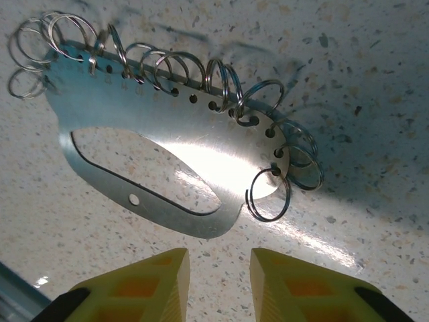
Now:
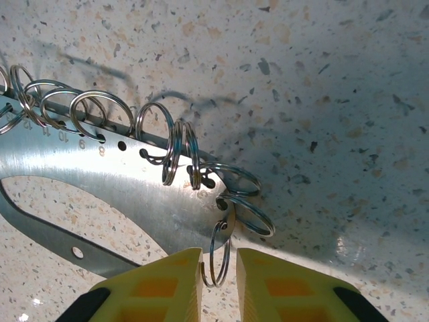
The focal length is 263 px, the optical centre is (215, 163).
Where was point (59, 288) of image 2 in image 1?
[107, 234]
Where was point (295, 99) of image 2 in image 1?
[347, 69]
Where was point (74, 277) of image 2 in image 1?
[123, 224]
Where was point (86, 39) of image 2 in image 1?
[170, 11]
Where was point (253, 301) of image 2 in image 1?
on the gripper
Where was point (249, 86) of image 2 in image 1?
[308, 56]
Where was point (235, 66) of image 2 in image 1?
[298, 39]
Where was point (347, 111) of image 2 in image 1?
[391, 80]
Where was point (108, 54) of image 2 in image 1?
[187, 24]
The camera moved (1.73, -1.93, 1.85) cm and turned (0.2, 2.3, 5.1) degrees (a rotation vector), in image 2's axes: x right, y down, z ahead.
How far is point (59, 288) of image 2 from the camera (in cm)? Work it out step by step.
In image 1: (107, 234)
Lens distortion: small
Without the rotation = (107, 234) rotated by (-0.2, -2.3, -5.1) degrees = (101, 246)
Disparity in x = 101 − 59 = 42 px
Pixels from centre = 101 − 215 = -114 px
Depth = (focal length × move right − pixels from centre × move ahead) ÷ disparity = (263 × 1.73 − (-114) × 1.85) ÷ 42 = (454.99 − (-210.9)) ÷ 42 = 665.89 ÷ 42 = 15.9 cm
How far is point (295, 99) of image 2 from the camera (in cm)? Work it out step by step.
In image 1: (347, 69)
Lens distortion: small
Without the rotation = (347, 69) rotated by (-0.2, -2.3, -5.1) degrees = (325, 61)
Disparity in y = 61 − 99 = -38 px
Pixels from centre = 61 − 163 = -102 px
Depth = (focal length × move down − pixels from centre × move ahead) ÷ disparity = (263 × (-1.93) − (-102) × 1.85) ÷ (-38) = (-507.59 − (-188.7)) ÷ (-38) = -318.89 ÷ (-38) = 8.4 cm
